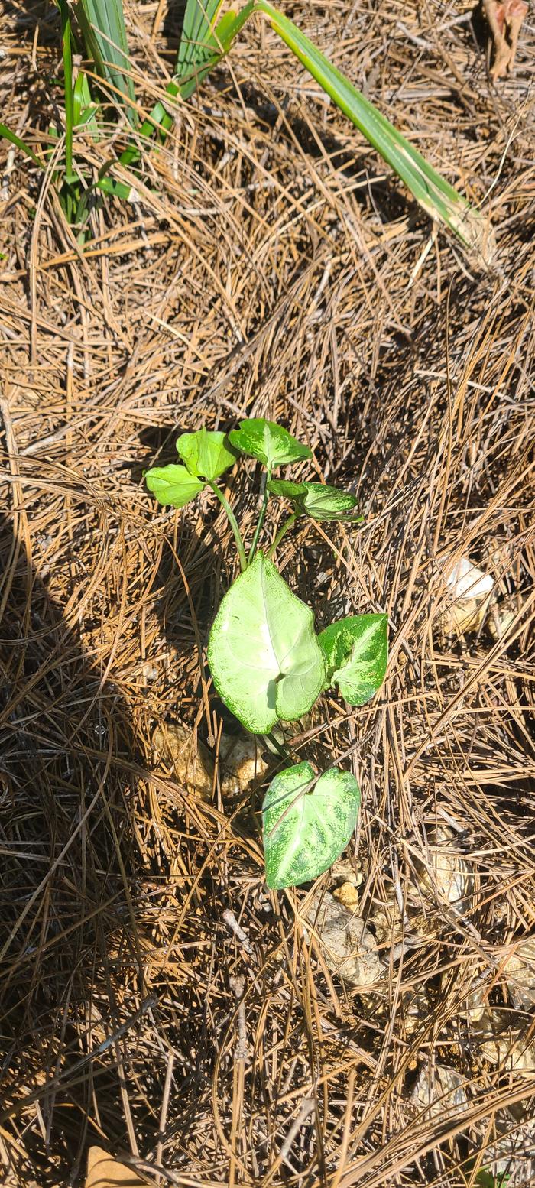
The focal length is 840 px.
The depth of the white rock at column 465, row 595 is 0.448 m.
Seen from the camera, pixel column 513, row 644 lies at a depth of 0.454 m.
The camera is separated from pixel column 446, row 224 by 0.467 m.
The depth of pixel column 508, row 887 is 0.408 m.
